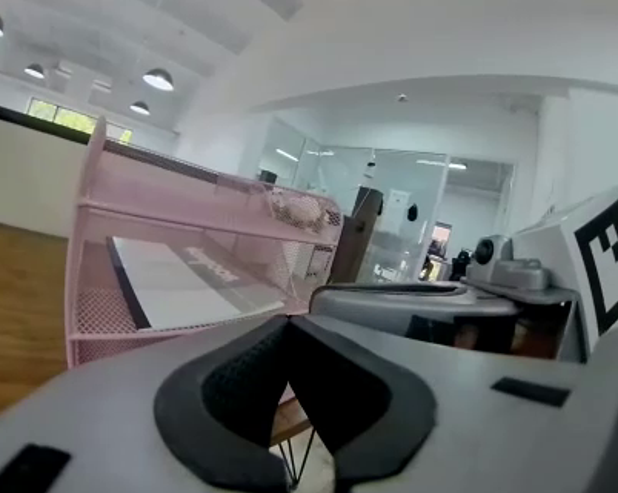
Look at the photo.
Depth check: which is nearer the camera, the point at (434, 85) or the point at (345, 71)? Tell me briefly.

The point at (434, 85).

Depth check: which is nearer the camera, the point at (183, 275) or the point at (275, 160)? Tell me briefly.

The point at (183, 275).

Depth check: which is nearer the camera, the point at (166, 278) or the point at (409, 217)? Tell me briefly.

The point at (166, 278).

